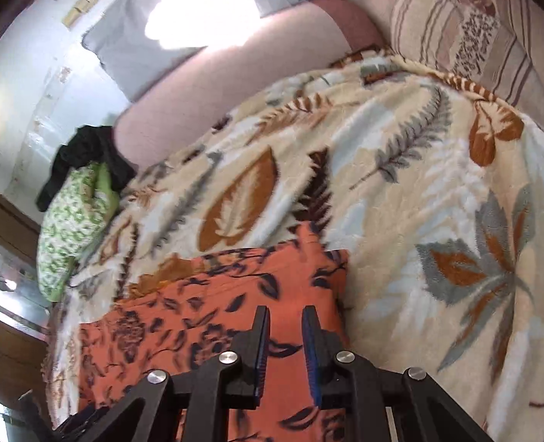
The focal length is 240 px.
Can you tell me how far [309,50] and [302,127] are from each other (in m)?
0.220

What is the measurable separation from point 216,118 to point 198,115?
0.144 ft

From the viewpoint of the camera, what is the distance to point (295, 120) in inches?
14.15

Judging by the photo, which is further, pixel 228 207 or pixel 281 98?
pixel 281 98

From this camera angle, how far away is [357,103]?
30.5 cm

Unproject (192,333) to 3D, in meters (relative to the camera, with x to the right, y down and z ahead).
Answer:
(-0.080, 0.108, 0.204)

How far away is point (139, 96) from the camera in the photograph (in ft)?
1.742

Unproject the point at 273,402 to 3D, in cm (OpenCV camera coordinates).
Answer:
(0.0, 13.4, 13.7)

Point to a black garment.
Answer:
(86, 152)

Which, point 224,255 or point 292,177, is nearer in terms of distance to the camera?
point 224,255

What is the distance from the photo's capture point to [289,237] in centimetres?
24.5

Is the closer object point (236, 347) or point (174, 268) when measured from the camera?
point (236, 347)

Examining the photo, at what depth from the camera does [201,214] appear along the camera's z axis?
35.8 cm

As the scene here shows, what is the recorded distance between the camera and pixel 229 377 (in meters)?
0.066

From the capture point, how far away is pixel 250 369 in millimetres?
69

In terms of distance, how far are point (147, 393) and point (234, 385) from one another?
0.029 metres

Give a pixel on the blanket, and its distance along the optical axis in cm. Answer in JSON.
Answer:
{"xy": [412, 210], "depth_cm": 18.9}

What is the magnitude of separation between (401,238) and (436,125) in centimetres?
17.2

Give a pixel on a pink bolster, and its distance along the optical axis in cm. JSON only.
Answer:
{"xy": [209, 91], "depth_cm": 45.1}

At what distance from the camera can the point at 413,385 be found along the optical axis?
5.1 centimetres
